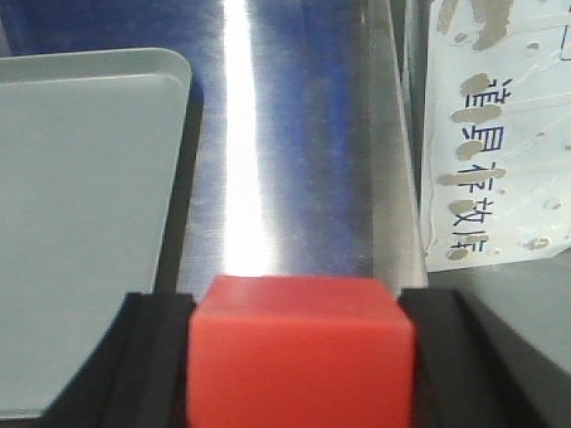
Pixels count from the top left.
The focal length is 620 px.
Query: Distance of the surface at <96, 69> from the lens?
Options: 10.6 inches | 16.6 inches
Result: 16.6 inches
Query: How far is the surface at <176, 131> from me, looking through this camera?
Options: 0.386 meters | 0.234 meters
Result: 0.386 meters
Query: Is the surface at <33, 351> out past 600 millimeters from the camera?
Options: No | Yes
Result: No
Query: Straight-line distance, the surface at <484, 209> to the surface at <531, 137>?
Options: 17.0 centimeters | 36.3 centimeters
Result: 17.0 centimeters
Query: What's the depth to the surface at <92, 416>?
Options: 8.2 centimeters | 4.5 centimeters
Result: 8.2 centimeters
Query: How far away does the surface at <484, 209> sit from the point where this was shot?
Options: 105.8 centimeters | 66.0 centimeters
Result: 105.8 centimeters
